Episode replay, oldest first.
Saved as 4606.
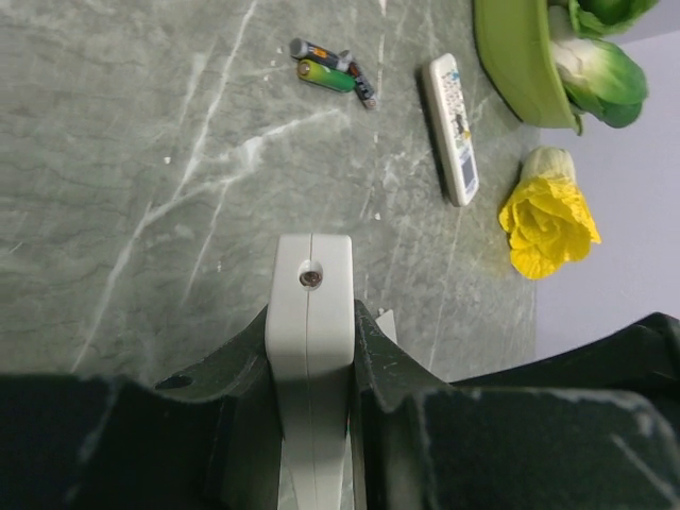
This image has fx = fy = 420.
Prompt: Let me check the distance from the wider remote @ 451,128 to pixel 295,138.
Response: 18.2 centimeters.

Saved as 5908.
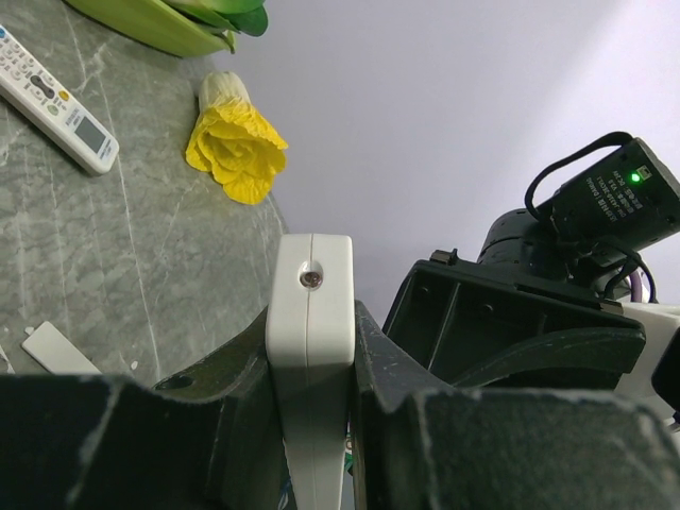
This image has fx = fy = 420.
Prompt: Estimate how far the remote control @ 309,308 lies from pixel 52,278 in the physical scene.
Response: 27.5 centimeters.

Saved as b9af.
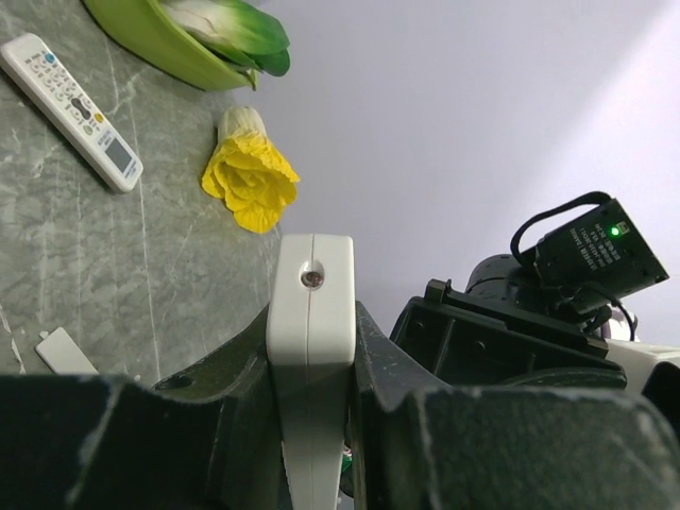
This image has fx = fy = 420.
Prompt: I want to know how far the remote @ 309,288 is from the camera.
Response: 9.5 centimeters.

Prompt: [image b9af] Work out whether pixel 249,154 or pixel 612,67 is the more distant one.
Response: Pixel 612,67.

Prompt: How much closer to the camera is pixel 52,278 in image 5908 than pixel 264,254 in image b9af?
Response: 40.4 centimeters.

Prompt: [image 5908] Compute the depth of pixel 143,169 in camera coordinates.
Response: 44.0 centimeters.

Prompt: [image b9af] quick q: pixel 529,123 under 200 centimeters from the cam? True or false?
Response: True.

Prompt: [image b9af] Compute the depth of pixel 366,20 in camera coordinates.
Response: 81.8 centimeters.

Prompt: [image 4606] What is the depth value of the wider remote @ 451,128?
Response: 35.7 centimeters.

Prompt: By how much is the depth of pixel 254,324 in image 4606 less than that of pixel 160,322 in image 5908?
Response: 25.9 centimeters.

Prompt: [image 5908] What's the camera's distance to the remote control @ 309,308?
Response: 9.0 centimeters.

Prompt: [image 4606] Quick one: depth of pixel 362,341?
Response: 10.0 centimeters.

